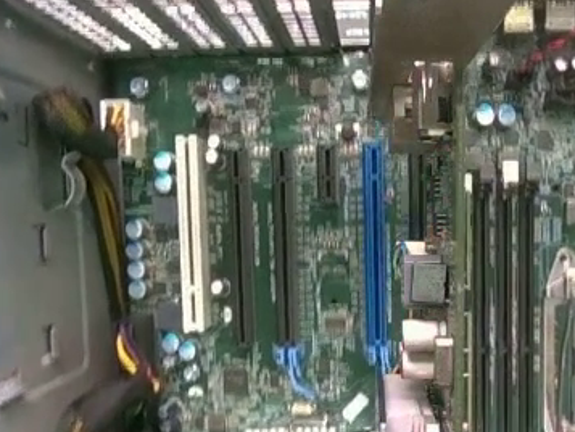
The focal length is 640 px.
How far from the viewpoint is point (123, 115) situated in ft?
0.924

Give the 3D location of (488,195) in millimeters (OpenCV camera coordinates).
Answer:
(90, -9, 276)

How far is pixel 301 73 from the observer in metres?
0.295

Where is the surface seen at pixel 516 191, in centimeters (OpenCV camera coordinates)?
(10.2, -1.1, 27.4)

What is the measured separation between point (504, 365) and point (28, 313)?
0.652 ft

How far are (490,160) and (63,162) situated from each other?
0.585ft

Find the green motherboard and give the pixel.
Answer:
(293, 279)

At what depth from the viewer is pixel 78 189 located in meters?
0.263

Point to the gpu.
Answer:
(411,363)

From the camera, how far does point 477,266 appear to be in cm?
28.1

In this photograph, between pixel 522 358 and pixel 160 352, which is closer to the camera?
pixel 522 358

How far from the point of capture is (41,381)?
0.795 ft

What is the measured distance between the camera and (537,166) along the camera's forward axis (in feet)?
0.912

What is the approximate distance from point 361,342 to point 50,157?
0.151 metres

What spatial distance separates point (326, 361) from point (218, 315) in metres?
0.054

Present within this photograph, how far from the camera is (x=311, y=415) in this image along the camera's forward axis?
29.2cm

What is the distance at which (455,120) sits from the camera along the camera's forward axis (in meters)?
0.122
